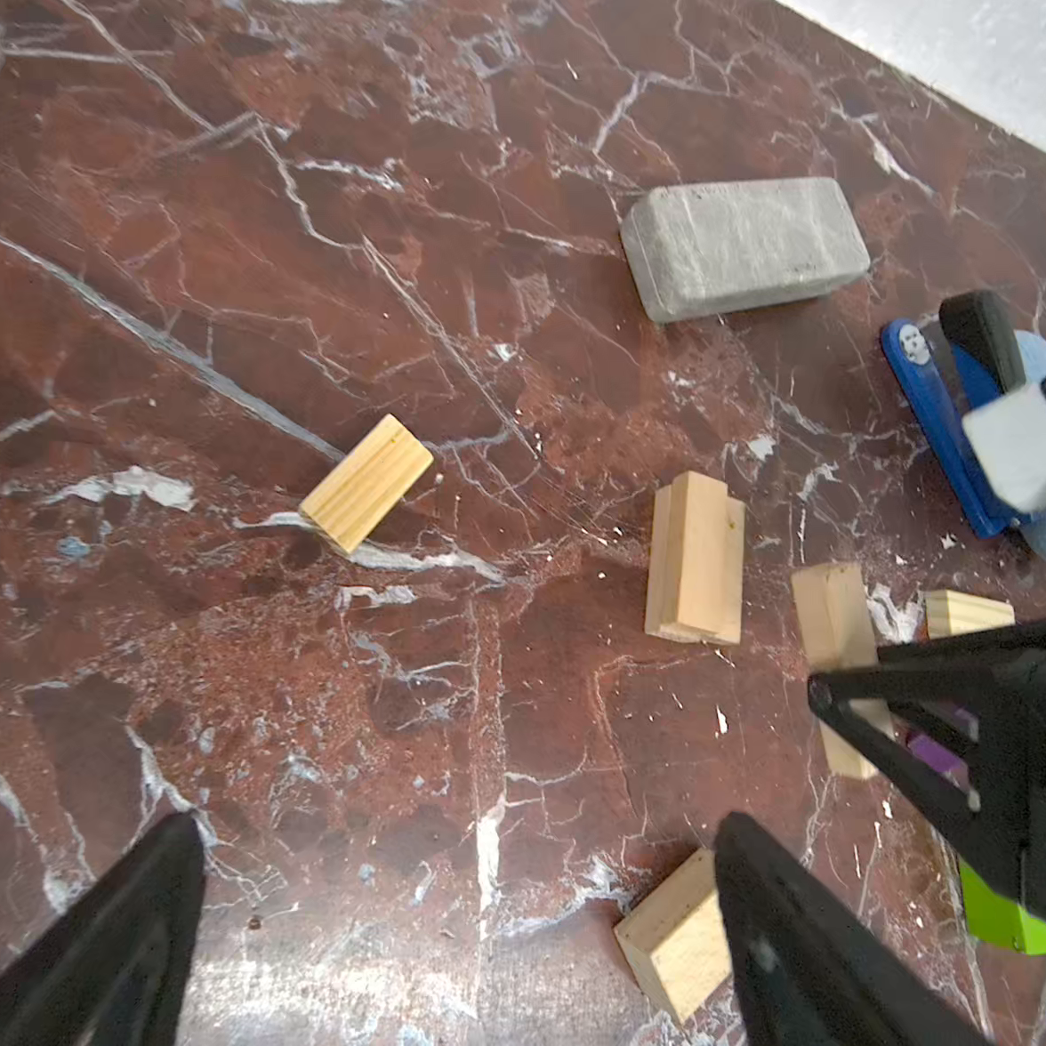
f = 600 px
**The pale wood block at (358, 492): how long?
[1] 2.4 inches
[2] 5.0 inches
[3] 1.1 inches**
[1] 2.4 inches

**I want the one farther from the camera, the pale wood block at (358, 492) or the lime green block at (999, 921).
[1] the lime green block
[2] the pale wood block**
[1] the lime green block

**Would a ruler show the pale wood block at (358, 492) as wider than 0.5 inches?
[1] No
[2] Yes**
[2] Yes

